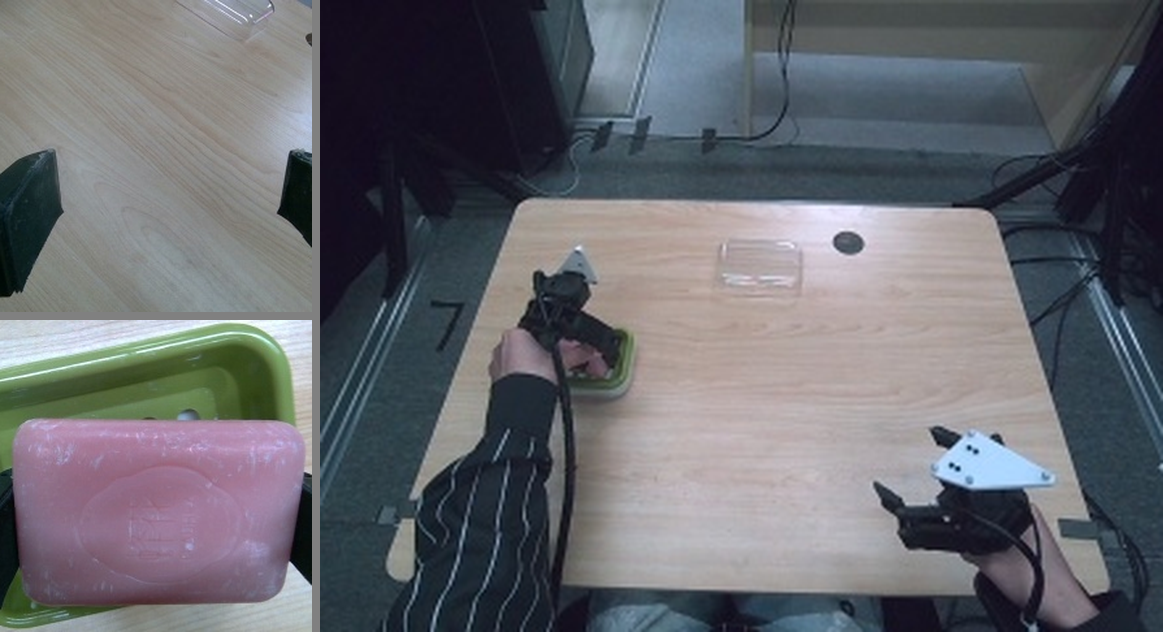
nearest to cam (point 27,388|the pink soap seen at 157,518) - the pink soap seen at 157,518
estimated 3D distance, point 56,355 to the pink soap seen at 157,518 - 0.090 m
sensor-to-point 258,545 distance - 0.076 m
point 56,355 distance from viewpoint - 0.118 m
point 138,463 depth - 0.066 m
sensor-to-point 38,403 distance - 0.108 m
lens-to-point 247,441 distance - 0.069 m
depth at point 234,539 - 0.074 m
